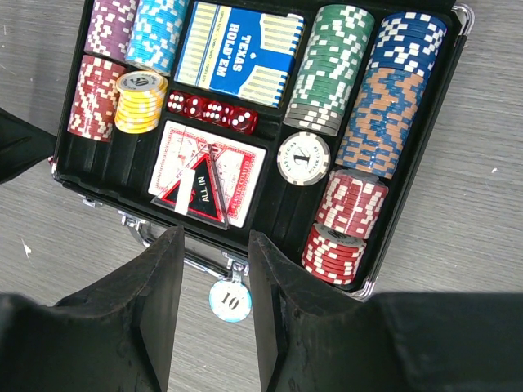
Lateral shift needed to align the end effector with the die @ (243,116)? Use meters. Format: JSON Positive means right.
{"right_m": 0.020}
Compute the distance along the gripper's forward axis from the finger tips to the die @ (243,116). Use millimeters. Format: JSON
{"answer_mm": 142}
